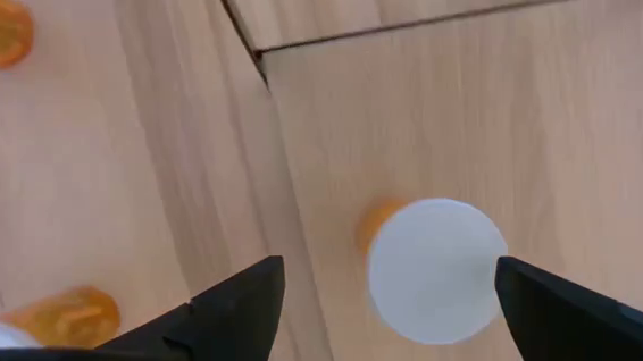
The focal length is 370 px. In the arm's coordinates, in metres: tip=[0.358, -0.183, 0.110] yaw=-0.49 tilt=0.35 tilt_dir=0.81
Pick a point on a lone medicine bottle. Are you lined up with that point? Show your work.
Lone medicine bottle: at (433, 270)
Where the gripper would land: (393, 267)
Error right in the image ≈ 0.012 m
Error up in the image ≈ -0.001 m
Image right, in the arm's axes = (cos(yaw), sin(yaw)) = (cos(-0.49), sin(-0.49)) = (0.882, -0.471)
Image up, in the arm's axes = (-sin(yaw), cos(yaw)) = (0.471, 0.882)
Move = error right × image right + error up × image up = 0.012 × (0.882, -0.471) + (-0.001) × (0.471, 0.882) = (0.010, -0.007) m
Target = tip + move = (0.358, -0.183) + (0.010, -0.007) = (0.368, -0.190) m
Distance to move = √(0.010² + (-0.007)²) = 0.012 m
Lined up (within 0.02 m)? 0.012 < 0.02, so yes
